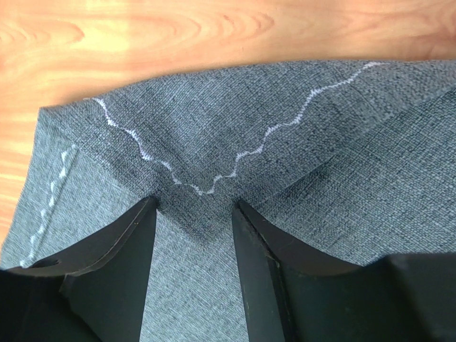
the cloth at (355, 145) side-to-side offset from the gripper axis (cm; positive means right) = 6.7
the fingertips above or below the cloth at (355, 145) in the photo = below
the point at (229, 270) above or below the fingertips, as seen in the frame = below
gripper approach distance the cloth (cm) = 0.7
